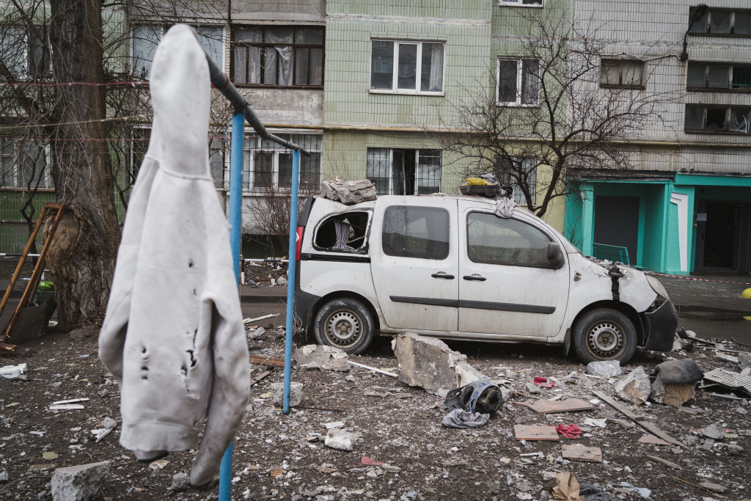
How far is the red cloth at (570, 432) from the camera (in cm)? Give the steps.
Endpoints: (556, 431), (582, 431)
True span: about 21.7 cm
Span in the image = 582 - 556 = 26 px
Focal length: about 590 px
Distance = focal length * true span / span in the image = 590 * 21.7 / 26 = 492.4 cm
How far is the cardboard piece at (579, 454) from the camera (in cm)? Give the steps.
Endpoints: (561, 451), (602, 454)
True span: about 31.0 cm
Span in the image = sqrt((602 - 561)^2 + (454 - 451)^2) = 41 px
Distance = focal length * true span / span in the image = 590 * 31.0 / 41 = 446.1 cm
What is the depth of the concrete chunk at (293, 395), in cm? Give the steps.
Endpoints: (272, 393), (303, 393)
True span: about 28.0 cm
Span in the image = 303 - 272 = 31 px
Distance = focal length * true span / span in the image = 590 * 28.0 / 31 = 532.9 cm
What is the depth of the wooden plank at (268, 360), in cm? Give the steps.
Endpoints: (249, 359), (284, 363)
True span: about 39.0 cm
Span in the image = sqrt((284 - 249)^2 + (363 - 359)^2) = 35 px
Distance = focal length * true span / span in the image = 590 * 39.0 / 35 = 657.4 cm
